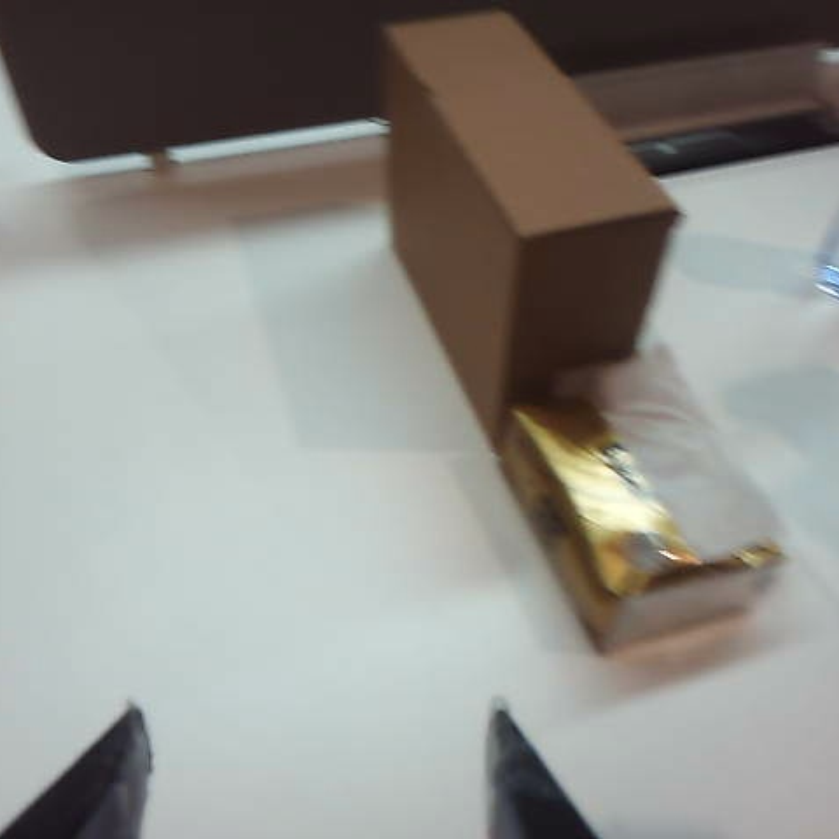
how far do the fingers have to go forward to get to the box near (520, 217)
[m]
~0.338 m
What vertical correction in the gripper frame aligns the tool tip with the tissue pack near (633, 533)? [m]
Down: 0.173 m
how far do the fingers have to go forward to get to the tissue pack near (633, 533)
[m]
~0.271 m
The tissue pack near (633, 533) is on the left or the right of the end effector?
Right
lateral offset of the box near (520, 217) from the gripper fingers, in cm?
Right: 7.0 cm
